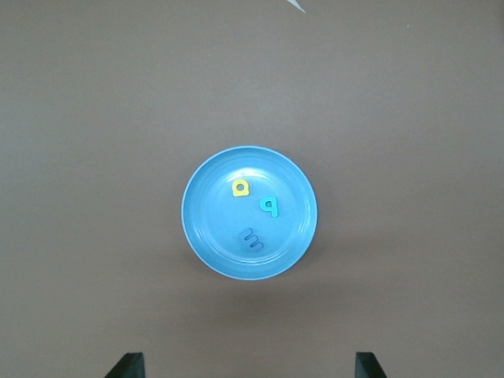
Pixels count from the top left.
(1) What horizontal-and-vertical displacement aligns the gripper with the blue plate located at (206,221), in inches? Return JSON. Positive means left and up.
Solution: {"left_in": 3.6, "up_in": 1.4}
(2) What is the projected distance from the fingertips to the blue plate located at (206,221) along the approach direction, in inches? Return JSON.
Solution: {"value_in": 14.9}
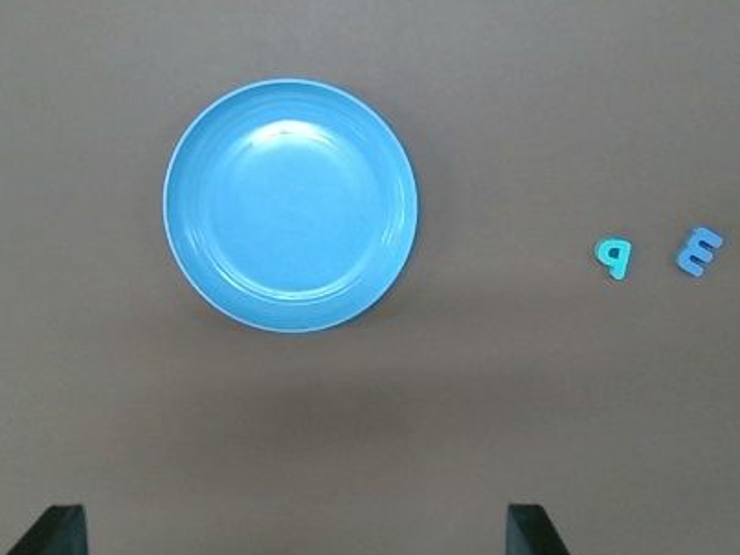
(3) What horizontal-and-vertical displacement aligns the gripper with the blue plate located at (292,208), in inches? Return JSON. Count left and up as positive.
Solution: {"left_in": 1.2, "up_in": 2.4}
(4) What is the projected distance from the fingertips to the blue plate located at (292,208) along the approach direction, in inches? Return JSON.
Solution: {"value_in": 16.3}
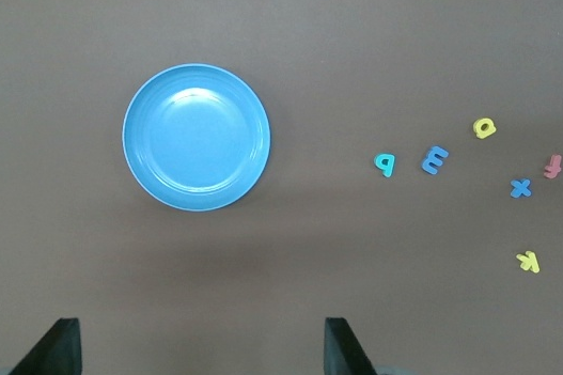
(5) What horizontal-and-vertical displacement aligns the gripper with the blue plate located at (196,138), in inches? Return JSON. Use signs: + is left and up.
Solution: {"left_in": 1.5, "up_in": 2.8}
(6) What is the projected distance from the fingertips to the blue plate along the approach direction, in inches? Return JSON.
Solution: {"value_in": 16.4}
